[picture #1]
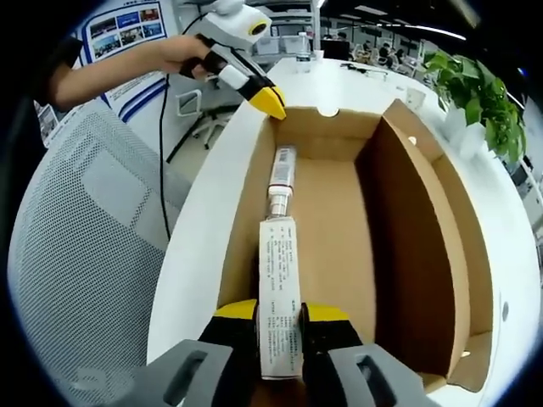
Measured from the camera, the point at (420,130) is 18.5 cm away.
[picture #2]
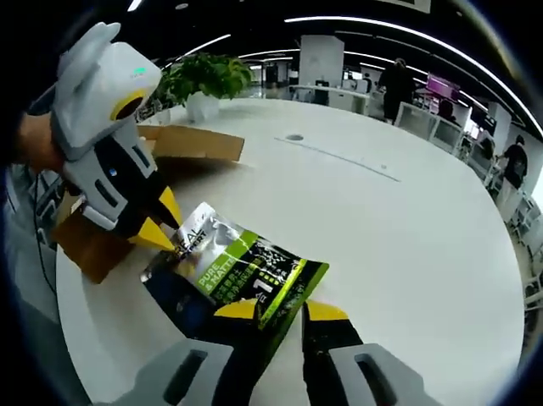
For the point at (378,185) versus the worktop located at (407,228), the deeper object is the point at (378,185).
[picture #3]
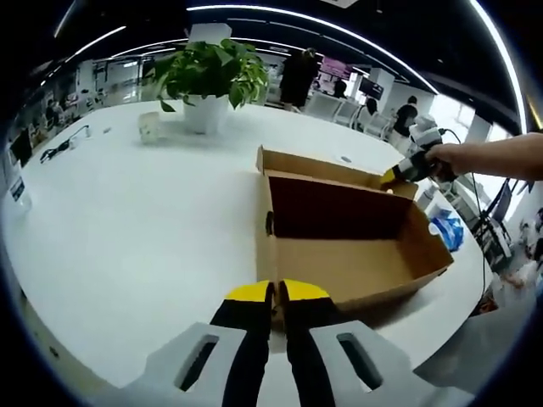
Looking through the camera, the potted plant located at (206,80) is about 34.2 cm away.
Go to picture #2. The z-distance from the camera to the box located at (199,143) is 20.0 cm.
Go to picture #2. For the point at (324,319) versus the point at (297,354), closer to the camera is the point at (324,319).
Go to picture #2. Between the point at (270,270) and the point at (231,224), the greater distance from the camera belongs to the point at (231,224).
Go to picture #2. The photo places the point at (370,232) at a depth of 19.0 cm.
